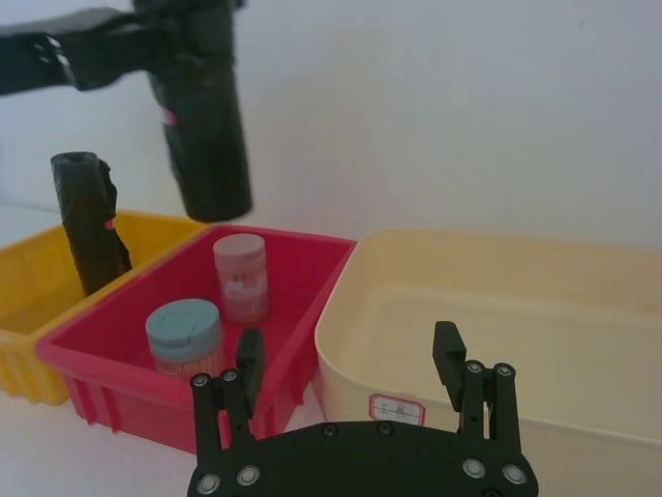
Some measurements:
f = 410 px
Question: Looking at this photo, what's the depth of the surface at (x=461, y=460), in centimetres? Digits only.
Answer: 10.9

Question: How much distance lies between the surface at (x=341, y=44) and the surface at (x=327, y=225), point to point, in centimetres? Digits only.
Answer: 21.3

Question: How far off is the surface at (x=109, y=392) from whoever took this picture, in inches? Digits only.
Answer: 10.9

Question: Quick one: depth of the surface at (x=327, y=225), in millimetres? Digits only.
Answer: 530

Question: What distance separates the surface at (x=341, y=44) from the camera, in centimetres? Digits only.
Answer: 41.6

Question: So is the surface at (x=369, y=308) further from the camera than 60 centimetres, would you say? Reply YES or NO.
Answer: NO.

